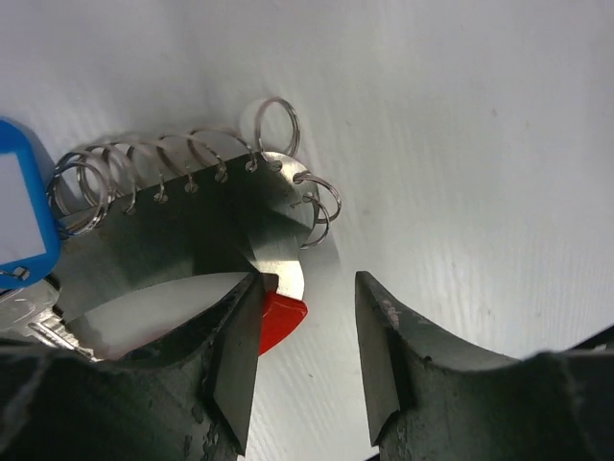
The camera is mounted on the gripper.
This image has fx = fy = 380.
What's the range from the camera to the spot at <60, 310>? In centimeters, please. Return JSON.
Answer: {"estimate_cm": 12.3}
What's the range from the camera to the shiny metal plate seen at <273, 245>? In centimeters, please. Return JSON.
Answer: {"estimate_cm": 14.0}
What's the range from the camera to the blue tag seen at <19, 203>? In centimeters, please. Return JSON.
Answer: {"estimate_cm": 10.7}
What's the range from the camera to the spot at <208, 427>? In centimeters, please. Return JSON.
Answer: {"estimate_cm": 7.0}
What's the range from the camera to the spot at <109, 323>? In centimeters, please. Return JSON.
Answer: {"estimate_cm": 13.5}
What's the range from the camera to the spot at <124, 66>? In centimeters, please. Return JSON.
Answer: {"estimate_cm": 10.9}
